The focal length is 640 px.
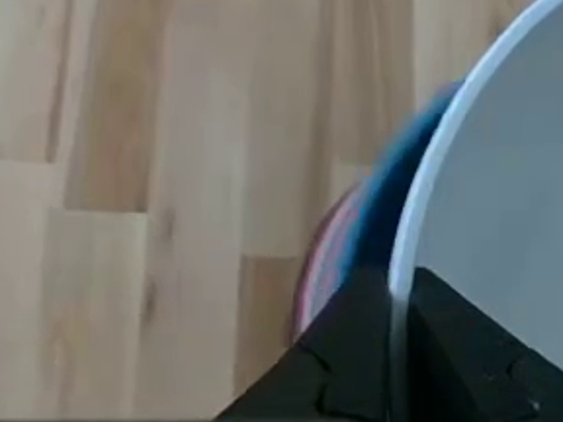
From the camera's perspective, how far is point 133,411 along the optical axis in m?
0.29

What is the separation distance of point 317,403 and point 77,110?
0.28 metres

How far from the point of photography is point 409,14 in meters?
0.34

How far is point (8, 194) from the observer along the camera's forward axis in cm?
30.1

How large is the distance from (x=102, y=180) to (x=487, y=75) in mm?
232

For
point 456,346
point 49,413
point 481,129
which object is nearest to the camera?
point 456,346

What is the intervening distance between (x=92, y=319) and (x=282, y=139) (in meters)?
0.12

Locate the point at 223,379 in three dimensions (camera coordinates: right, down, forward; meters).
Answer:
(-0.026, 0.078, 0.299)

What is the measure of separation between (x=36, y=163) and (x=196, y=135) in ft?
0.24

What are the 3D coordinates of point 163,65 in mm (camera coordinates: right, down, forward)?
(-58, -73, 321)

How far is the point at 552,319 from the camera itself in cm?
14.3

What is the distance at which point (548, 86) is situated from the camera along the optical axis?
126 mm

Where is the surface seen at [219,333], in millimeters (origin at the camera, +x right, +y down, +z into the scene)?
(-28, 57, 302)

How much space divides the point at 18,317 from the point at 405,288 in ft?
0.80

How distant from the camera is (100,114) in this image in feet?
1.02

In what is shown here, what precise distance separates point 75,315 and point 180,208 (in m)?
0.07

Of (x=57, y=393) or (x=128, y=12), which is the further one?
(x=128, y=12)

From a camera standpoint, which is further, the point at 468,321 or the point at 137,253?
the point at 137,253

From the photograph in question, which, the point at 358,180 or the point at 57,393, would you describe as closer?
the point at 57,393

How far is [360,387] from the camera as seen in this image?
0.07 metres

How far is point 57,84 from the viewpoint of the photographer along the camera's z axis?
1.025ft

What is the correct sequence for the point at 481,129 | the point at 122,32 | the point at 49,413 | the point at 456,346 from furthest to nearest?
the point at 122,32 → the point at 49,413 → the point at 481,129 → the point at 456,346

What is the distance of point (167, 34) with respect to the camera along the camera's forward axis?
324mm
